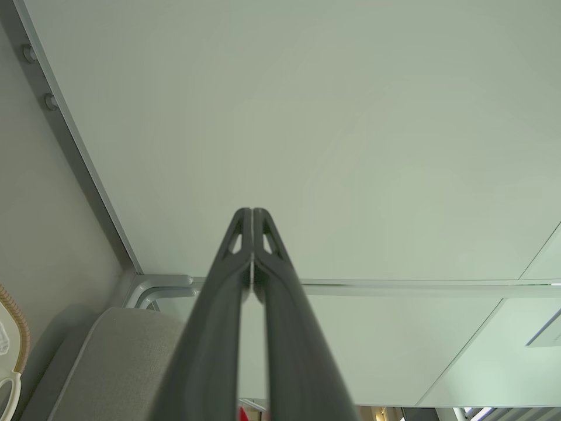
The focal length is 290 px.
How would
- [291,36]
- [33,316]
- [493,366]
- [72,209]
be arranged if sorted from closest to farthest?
[291,36]
[33,316]
[72,209]
[493,366]

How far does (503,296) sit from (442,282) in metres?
0.17

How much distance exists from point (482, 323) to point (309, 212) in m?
0.71

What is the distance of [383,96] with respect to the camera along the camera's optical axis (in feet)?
1.73

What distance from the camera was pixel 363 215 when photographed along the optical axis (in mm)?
705

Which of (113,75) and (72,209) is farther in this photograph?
(72,209)

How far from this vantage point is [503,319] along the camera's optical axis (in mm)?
917

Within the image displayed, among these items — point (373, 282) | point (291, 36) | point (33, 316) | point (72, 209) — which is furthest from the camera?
point (373, 282)

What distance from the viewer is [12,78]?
45.6 centimetres

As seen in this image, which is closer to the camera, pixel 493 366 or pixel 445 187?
pixel 445 187

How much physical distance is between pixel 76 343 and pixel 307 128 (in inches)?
26.60

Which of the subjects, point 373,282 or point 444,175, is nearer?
point 444,175

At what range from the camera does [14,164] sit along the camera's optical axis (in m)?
0.47

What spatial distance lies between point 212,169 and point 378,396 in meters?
1.25

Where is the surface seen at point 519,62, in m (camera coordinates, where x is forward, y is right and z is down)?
(0.493, 0.396, -0.246)

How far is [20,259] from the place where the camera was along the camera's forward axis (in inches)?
18.98

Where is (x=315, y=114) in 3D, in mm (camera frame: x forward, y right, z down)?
(545, 67, -182)

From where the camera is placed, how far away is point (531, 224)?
0.72 m

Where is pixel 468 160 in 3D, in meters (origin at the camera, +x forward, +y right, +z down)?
(0.609, 0.377, -0.101)

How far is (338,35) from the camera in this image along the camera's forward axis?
46.3cm

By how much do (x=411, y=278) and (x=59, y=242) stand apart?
0.92 m

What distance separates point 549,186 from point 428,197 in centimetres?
24.7

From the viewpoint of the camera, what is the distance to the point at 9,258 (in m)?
0.46
